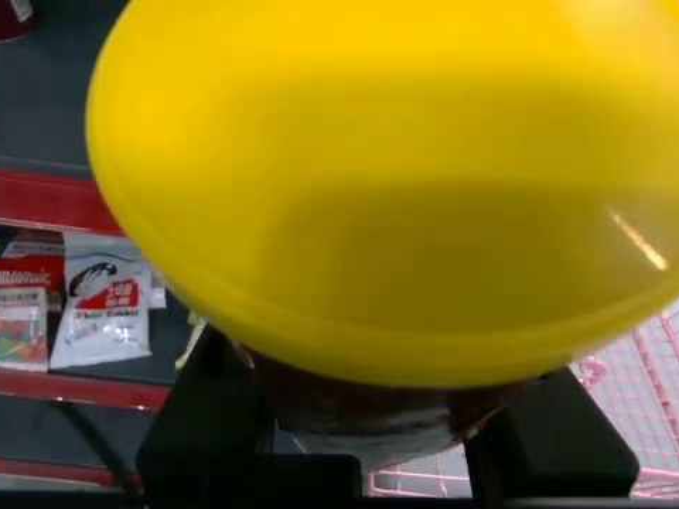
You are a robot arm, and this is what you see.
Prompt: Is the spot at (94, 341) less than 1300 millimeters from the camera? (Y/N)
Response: Y

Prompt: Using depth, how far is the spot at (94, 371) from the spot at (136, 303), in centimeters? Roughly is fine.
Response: 11 centimeters

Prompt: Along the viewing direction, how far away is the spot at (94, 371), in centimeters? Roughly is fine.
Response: 65 centimeters

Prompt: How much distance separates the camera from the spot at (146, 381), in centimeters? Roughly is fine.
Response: 65 centimeters

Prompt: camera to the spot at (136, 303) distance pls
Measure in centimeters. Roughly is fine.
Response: 67 centimeters

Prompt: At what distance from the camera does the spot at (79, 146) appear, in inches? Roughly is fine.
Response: 13 inches

